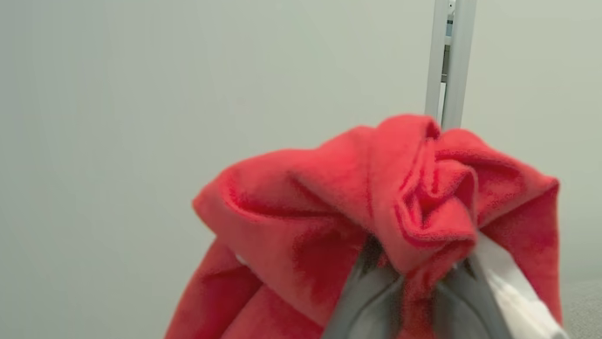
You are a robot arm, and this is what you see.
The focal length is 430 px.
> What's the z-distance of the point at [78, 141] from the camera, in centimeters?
71.5 cm
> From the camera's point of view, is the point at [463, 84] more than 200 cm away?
No
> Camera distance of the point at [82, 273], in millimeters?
745 mm
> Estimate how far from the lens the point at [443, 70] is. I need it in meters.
0.836 m
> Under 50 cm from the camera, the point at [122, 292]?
No
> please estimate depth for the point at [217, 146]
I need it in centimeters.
75.6 cm
